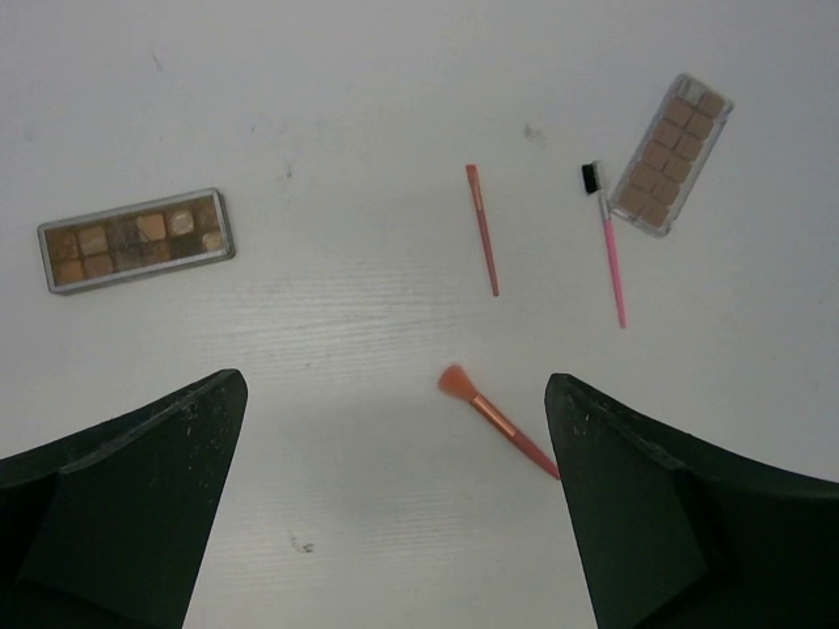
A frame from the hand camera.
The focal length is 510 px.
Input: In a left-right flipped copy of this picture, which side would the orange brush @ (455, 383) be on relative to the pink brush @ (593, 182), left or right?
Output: right
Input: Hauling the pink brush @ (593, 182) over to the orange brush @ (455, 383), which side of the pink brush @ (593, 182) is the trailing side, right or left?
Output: right
